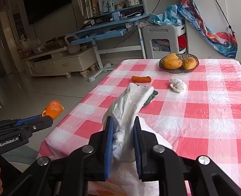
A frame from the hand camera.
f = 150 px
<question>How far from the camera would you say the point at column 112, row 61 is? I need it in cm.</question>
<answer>Roughly 189.8 cm.</answer>
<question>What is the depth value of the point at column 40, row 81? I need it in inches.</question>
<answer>Roughly 85.6 in.</answer>
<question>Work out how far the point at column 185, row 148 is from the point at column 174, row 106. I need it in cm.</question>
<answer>Roughly 12.4 cm.</answer>
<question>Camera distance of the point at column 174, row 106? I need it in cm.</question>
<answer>Roughly 33.1 cm.</answer>
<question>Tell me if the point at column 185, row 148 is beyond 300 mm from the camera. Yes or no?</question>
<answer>No.</answer>
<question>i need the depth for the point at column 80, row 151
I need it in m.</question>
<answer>Roughly 0.075 m.</answer>
